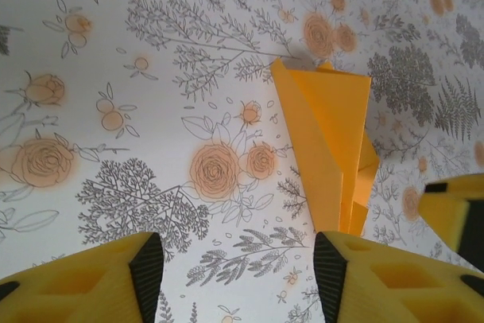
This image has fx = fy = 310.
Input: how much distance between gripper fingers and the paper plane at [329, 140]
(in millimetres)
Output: approx. 166 millimetres
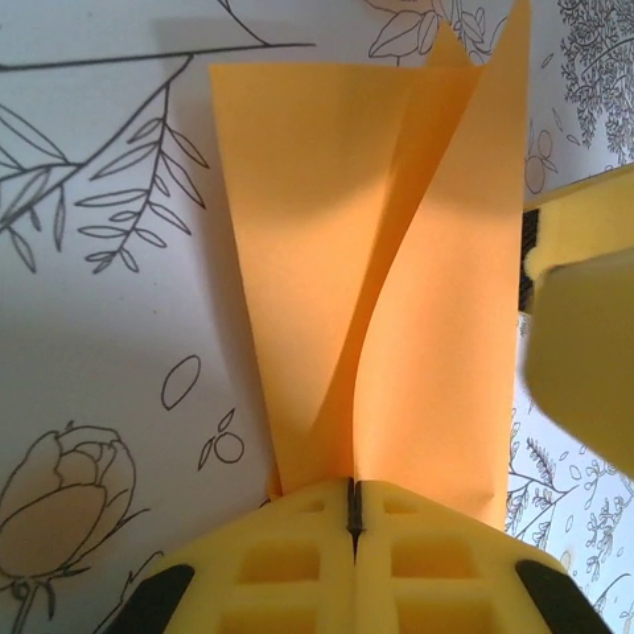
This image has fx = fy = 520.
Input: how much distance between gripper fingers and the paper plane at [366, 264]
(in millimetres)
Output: approx. 44 millimetres
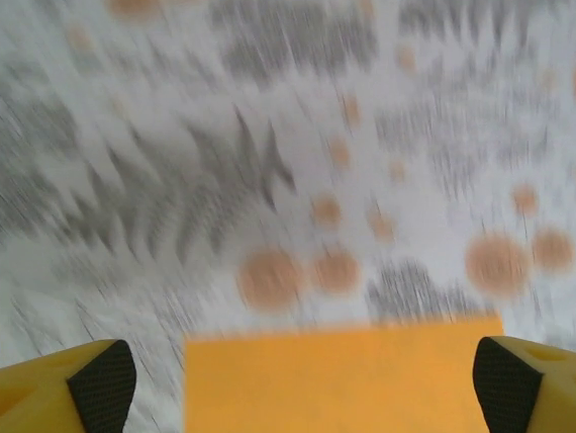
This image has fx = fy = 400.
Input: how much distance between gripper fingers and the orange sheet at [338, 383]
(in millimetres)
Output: approx. 155 millimetres
